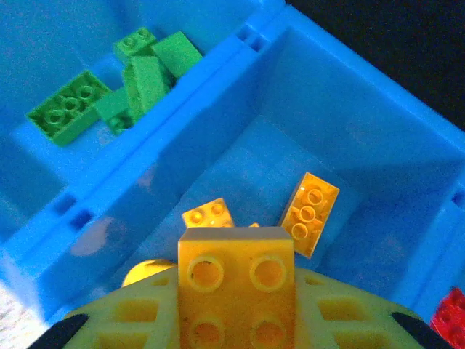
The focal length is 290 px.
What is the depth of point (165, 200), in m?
0.208
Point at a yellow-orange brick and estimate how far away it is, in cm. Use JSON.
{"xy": [212, 214], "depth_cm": 20.4}
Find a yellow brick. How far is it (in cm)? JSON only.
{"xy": [236, 290], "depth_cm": 7.6}
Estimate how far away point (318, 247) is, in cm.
24.5
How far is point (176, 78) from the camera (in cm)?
24.5
